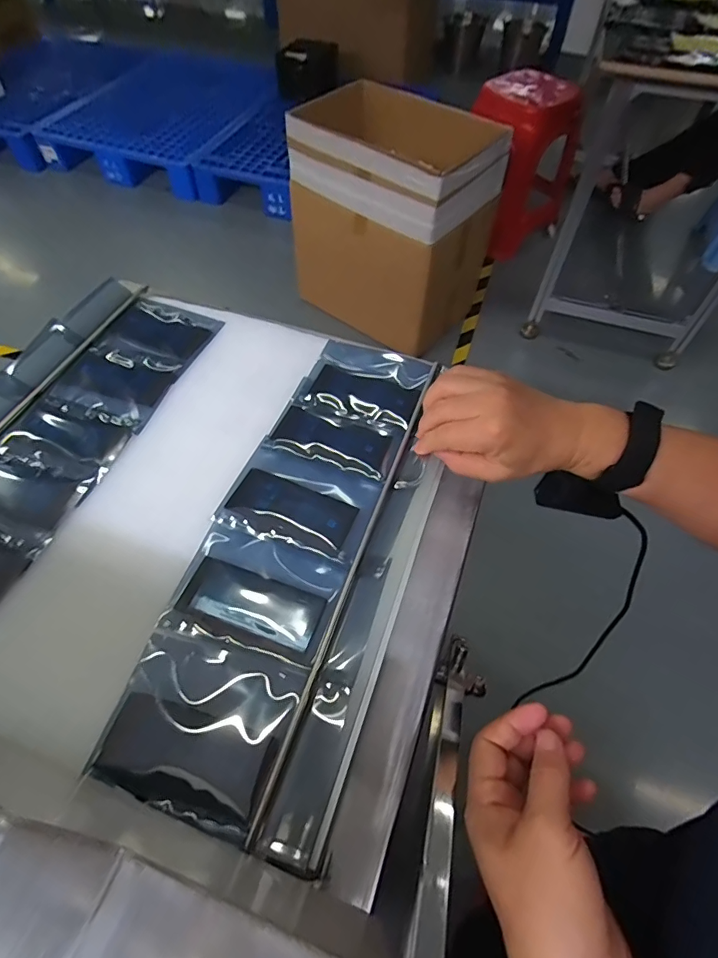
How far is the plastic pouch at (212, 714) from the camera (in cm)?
30.3
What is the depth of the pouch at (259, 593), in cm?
34.7
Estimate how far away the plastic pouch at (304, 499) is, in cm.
38.9
